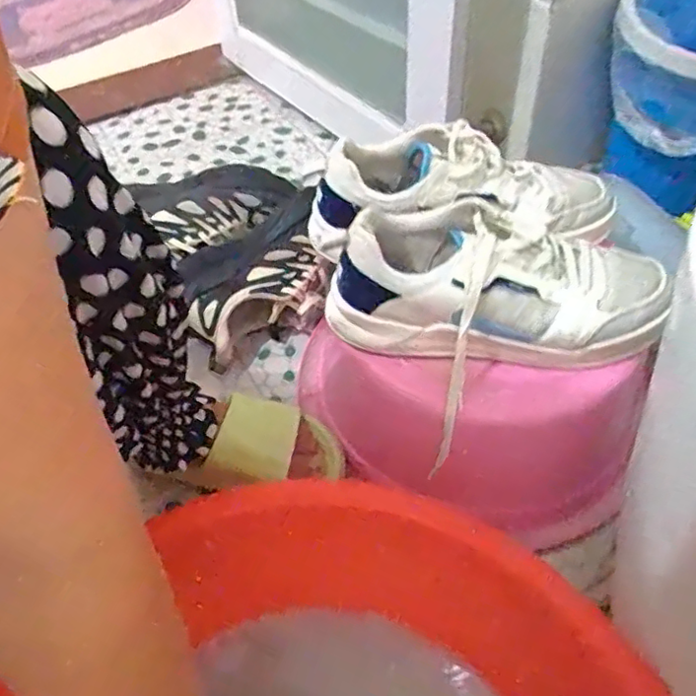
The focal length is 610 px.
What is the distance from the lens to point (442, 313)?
0.485m

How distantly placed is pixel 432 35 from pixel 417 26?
0.076 ft

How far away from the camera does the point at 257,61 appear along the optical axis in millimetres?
1158

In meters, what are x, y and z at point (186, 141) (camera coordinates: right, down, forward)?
(-0.289, -0.370, 1.084)

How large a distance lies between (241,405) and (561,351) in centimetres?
32.3

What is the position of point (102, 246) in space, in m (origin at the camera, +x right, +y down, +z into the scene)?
(-0.118, -0.049, 0.291)

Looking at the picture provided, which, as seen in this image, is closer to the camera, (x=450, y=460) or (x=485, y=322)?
(x=485, y=322)

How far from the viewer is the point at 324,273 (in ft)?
2.525

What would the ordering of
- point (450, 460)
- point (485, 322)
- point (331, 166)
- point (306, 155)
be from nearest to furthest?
point (485, 322)
point (331, 166)
point (450, 460)
point (306, 155)

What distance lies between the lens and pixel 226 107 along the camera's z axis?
116.5 centimetres

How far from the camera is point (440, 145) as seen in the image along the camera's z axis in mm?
580

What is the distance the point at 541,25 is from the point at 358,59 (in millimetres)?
272

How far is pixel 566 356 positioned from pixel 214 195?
1.709 ft

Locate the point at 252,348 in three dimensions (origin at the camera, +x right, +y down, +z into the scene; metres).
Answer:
(-0.120, 0.001, 0.765)

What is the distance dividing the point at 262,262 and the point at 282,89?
1.824ft

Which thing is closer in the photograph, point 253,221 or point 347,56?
point 253,221

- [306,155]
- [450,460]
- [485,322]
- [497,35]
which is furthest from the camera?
[306,155]

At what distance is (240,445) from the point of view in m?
0.599

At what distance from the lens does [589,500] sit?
0.587m

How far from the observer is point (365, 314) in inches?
20.02

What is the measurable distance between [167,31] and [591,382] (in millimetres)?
1350

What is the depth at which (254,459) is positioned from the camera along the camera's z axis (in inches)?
23.22

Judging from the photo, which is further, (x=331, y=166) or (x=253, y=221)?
(x=253, y=221)
